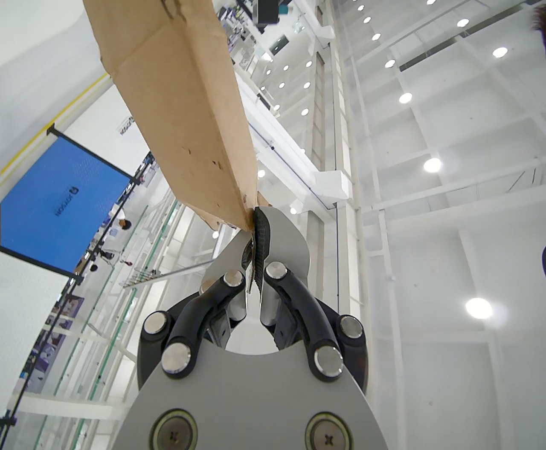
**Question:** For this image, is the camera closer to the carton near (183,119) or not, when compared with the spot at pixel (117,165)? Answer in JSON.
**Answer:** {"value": true}

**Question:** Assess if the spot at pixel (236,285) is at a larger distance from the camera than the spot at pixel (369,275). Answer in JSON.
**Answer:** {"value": false}

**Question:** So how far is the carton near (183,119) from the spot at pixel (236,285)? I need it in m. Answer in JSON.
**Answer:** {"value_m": 0.08}

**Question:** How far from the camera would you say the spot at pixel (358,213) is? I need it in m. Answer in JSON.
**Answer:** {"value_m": 4.01}

